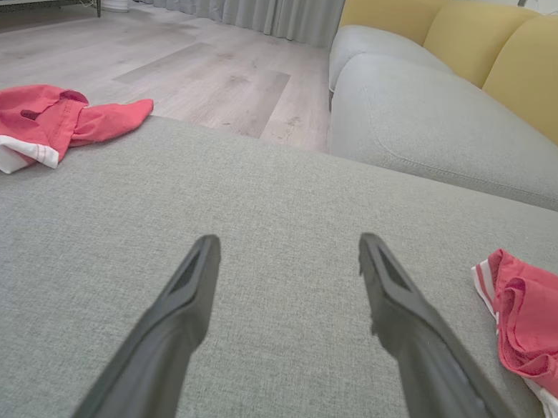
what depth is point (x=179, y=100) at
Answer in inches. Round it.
Approx. 61in
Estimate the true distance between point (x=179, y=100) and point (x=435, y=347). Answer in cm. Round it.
Approx. 163cm
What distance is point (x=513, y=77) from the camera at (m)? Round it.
Approx. 1.29m
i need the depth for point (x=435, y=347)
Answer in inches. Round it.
Approx. 3in
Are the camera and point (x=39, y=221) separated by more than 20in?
No
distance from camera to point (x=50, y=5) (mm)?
Approx. 2561mm
